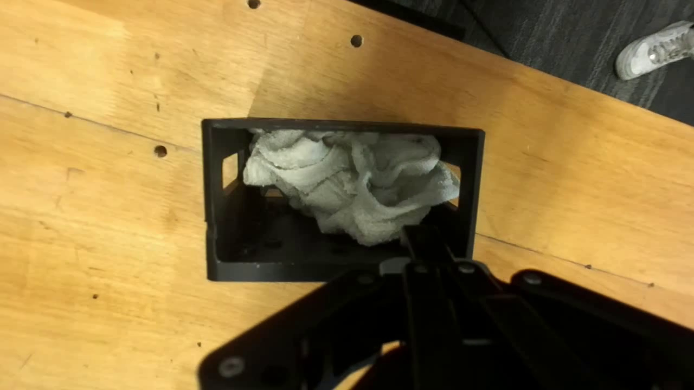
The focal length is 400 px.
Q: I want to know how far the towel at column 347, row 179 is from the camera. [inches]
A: 9.5
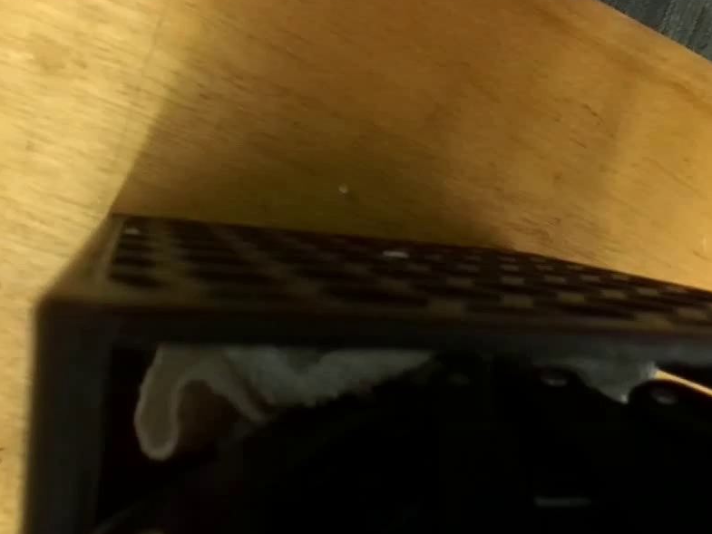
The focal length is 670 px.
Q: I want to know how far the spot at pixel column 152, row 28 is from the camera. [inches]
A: 7.1
